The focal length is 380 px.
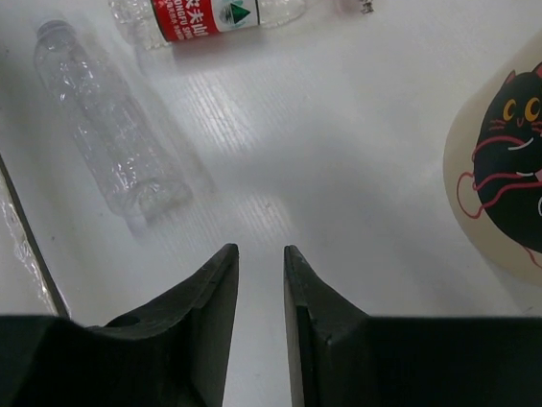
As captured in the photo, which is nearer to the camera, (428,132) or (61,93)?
(428,132)

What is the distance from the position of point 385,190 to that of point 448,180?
5.5cm

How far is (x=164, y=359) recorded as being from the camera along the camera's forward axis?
6.9 centimetres

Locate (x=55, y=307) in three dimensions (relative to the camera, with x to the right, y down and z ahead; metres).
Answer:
(-0.185, 0.089, 0.321)

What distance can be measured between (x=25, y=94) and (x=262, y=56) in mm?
236

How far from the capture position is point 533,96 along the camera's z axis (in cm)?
21.6

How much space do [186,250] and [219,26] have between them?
20.5 cm

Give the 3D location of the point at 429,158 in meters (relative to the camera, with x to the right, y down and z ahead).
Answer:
(0.143, -0.040, 0.338)

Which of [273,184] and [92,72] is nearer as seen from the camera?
[273,184]

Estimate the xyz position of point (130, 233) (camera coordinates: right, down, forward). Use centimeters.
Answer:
(-12.4, 2.7, 33.4)

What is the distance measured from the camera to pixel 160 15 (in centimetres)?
32.6

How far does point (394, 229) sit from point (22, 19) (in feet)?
1.398

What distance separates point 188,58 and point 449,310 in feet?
1.088

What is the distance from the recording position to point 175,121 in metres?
0.356

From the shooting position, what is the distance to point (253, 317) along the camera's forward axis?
314 mm

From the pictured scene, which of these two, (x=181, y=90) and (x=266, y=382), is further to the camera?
(x=181, y=90)

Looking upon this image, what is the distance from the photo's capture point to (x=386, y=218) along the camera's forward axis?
12.90 inches

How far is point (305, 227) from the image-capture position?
32.9cm

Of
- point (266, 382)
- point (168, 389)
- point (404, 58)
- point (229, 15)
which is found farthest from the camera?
point (404, 58)

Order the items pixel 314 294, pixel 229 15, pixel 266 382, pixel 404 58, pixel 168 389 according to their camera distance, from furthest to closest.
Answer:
pixel 404 58 → pixel 229 15 → pixel 266 382 → pixel 314 294 → pixel 168 389

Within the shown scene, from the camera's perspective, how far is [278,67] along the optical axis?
1.194ft

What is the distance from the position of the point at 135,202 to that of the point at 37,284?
109 millimetres

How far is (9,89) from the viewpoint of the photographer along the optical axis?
0.370m
